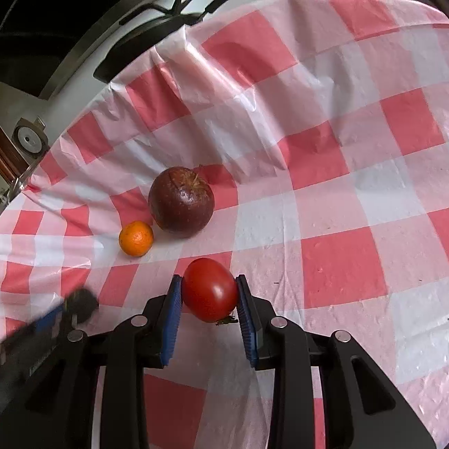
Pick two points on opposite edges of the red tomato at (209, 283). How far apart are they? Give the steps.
Real span ≈ 3.4 cm
Edges: (208, 323), (211, 258)
Apparent span = √((211 - 208)² + (323 - 258)²) = 65 px
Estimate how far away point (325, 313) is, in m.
0.103
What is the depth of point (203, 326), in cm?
13.7
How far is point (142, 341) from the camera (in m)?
0.067
